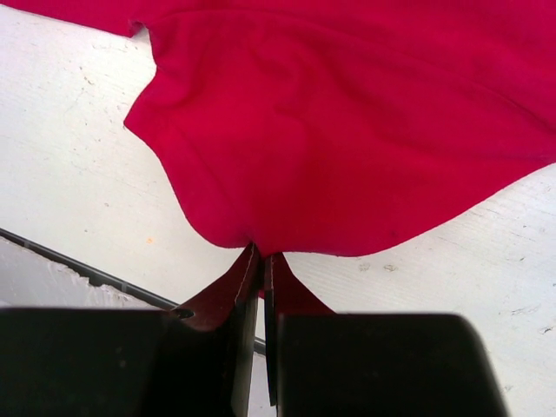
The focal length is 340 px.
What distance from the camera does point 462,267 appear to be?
0.20 m

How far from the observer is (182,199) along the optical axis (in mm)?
209

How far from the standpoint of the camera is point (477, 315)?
0.691ft

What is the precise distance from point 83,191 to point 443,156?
0.788 feet

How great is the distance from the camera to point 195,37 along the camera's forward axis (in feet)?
0.56

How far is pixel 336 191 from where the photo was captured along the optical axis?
7.24 inches

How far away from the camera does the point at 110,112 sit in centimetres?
21.3

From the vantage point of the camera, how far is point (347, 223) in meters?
0.19

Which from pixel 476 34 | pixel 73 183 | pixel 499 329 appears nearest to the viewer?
pixel 476 34

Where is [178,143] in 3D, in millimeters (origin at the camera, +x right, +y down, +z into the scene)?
(-57, -40, 192)

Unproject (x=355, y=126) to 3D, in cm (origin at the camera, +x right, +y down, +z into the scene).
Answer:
(3.9, -4.4, 16.9)

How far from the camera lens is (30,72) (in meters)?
0.21

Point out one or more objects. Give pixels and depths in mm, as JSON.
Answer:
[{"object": "cloth", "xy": [347, 129], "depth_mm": 171}]

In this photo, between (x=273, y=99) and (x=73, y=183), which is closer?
(x=273, y=99)

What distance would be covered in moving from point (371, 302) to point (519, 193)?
10.8 cm

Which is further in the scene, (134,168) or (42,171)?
(42,171)

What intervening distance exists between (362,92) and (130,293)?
0.25 m

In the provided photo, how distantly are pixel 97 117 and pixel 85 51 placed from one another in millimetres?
39
